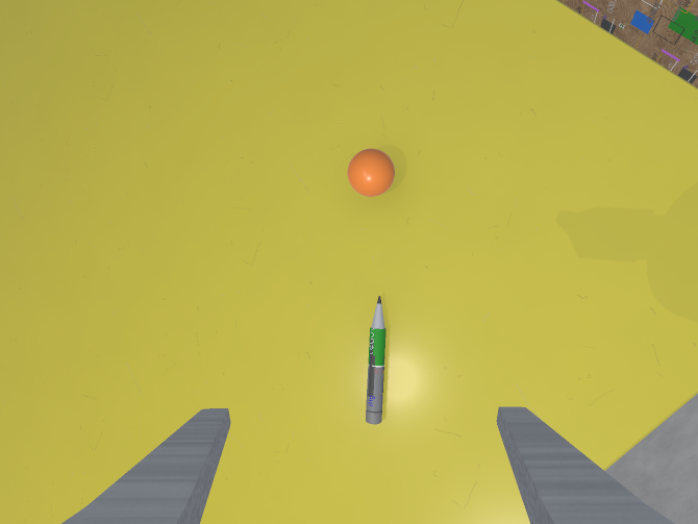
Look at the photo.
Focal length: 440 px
Input: Need depth of point (184, 188) from the camera. (in centimeters) Leave out the unit.
Output: 46.3
Input: How much is the distance from the ball at (371, 172) to the marker at (376, 367) (centimeters)? Leave out the unit.
Output: 15.9
Input: Give the depth of the ball at (371, 172) relative to the camera. (in centimeters) Leave out the unit.
Output: 34.8
Input: What depth does the camera see the marker at (376, 367) at (centimeters)? Leave out the unit.
Output: 36.1
Input: Of point (303, 201) and point (50, 14), which one is farther from the camera?
Output: point (50, 14)
Input: Distance from camera: which is greater, point (406, 32) or point (32, 466)?
Output: point (32, 466)
